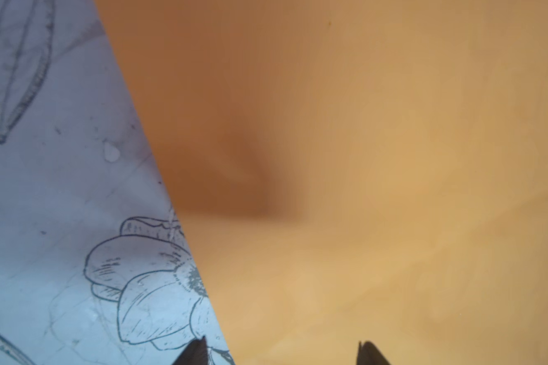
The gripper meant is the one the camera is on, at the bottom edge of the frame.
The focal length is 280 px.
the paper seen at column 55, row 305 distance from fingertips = 8.6cm
